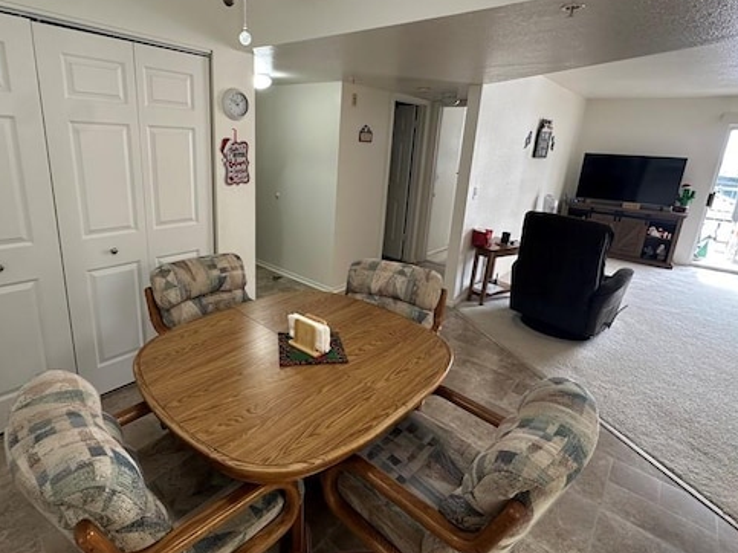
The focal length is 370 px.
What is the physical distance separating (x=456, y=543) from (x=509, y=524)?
0.17m

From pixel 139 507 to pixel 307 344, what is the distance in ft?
2.64

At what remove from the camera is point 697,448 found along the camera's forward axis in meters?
2.41

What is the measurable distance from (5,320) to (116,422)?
3.83ft

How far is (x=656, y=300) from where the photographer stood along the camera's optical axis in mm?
4727

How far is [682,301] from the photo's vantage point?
15.6 feet

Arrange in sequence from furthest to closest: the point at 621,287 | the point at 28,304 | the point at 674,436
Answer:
the point at 621,287
the point at 674,436
the point at 28,304

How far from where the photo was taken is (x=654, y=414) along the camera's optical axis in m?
2.67

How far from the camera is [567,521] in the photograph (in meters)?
1.85

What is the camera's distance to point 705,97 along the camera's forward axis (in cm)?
577

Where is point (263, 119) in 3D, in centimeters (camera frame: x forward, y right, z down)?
(416, -128, -187)

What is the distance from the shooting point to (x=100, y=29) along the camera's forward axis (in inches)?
66.4

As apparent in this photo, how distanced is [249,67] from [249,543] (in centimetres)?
259

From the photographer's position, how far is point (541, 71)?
2803 mm

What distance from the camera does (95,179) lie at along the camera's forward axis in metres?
1.86

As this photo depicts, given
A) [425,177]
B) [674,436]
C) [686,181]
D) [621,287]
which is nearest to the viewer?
[674,436]

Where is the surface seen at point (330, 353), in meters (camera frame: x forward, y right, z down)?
(1.57, -0.17, 0.31)

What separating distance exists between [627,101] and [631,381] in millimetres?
5337

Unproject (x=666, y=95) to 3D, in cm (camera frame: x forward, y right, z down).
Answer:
(585, 433, -272)

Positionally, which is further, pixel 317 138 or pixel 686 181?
pixel 686 181

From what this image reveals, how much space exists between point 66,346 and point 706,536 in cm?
322

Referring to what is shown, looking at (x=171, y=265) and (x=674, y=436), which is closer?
(x=171, y=265)

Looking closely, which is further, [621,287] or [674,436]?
[621,287]
